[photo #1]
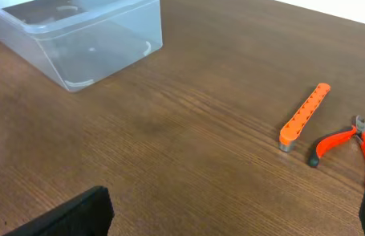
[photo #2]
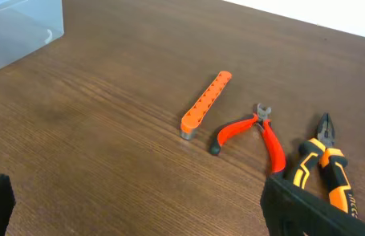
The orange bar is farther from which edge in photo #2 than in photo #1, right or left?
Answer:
right
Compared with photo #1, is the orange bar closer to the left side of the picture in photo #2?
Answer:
yes
